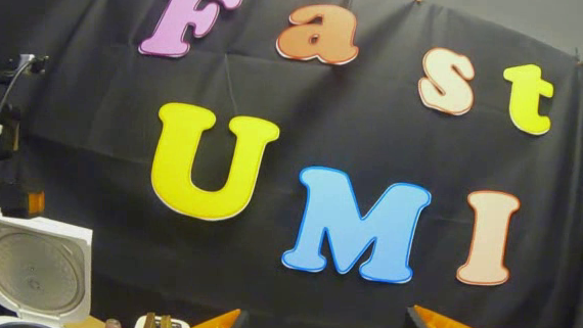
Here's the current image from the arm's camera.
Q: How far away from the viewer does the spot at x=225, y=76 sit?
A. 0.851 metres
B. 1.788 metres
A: A.
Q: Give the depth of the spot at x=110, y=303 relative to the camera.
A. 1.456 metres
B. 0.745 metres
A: B.
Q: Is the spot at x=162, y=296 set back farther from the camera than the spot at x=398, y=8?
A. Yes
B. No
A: B.
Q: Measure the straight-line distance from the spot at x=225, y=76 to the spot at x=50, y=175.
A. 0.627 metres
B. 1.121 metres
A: A.
